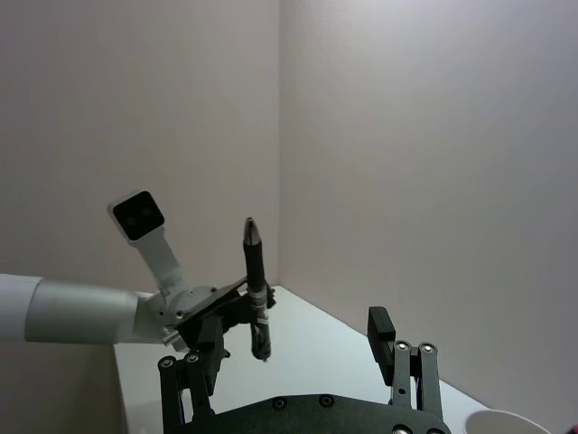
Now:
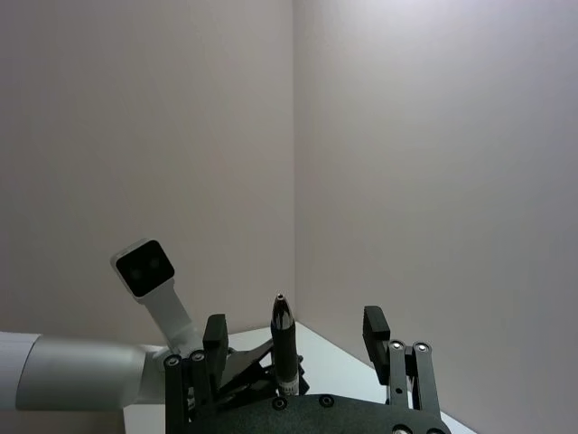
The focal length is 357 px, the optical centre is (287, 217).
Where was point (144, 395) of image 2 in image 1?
[137, 335]
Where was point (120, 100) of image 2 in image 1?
[108, 67]
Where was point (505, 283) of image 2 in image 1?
[463, 243]
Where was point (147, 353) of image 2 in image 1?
[140, 298]
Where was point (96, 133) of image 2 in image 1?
[84, 98]
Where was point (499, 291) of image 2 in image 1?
[458, 250]
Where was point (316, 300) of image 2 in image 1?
[298, 265]
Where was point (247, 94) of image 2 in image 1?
[233, 64]
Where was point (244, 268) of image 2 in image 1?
[229, 234]
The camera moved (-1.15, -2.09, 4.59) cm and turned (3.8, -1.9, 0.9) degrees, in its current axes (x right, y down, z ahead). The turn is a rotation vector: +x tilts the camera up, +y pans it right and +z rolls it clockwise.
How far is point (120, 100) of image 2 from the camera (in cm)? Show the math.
Same point in image 1: (108, 67)
Lens distortion: small
Corrected for the turn = (108, 67) rotated by (-3.8, 1.9, -0.9) degrees = (125, 99)
Parallax in x = 125 − 120 = 5 px, too small to triangulate
Depth by eye ≈ 76.2 cm
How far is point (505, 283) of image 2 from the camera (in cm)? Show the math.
Same point in image 1: (463, 243)
Lens distortion: small
Corrected for the turn = (463, 243) rotated by (-3.8, 1.9, -0.9) degrees = (480, 265)
Parallax in x = 480 − 505 = -25 px
Pixels from centre = 480 − 287 = 193 px
Depth = (focal length × move right − pixels from centre × move ahead) ÷ parallax = (357 × (-1.15) − 193 × 4.59) ÷ (-25) = (-410.55 − 885.87) ÷ (-25) = -1296.42 ÷ (-25) = 51.9 cm
